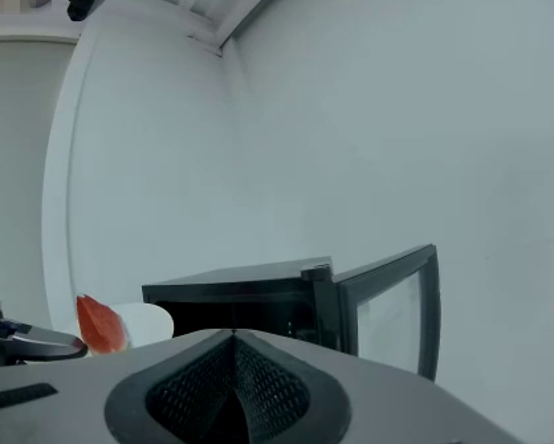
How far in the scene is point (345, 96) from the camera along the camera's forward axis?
2.785ft

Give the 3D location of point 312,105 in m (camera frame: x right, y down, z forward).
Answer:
(0.190, -0.577, 0.948)

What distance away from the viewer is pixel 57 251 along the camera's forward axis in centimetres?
43.2

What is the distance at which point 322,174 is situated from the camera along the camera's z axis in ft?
3.058

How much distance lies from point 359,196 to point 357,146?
8.46 inches

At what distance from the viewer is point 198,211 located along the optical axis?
2.931 ft

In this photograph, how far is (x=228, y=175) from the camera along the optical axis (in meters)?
1.077

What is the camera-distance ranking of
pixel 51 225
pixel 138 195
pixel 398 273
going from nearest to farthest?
pixel 398 273, pixel 51 225, pixel 138 195

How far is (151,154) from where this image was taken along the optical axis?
780mm

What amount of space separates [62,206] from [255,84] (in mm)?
1227

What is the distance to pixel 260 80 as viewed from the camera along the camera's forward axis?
111.9 centimetres

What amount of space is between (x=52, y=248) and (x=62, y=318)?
25.4 centimetres

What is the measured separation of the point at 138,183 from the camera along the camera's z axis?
0.713 meters

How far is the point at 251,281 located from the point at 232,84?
142.5 centimetres

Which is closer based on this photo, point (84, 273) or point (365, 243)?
point (84, 273)

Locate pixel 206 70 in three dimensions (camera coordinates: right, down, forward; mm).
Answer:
(-436, -1054, 1152)

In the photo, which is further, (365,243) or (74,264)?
(365,243)

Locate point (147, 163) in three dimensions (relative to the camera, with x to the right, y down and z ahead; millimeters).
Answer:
(-562, -273, 759)

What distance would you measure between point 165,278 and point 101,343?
0.667 metres

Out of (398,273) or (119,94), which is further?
(119,94)

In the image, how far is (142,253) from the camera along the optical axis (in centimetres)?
66.7

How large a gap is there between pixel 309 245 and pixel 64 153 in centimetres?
114.2

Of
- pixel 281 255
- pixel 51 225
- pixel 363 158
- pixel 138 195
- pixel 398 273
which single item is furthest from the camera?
pixel 281 255
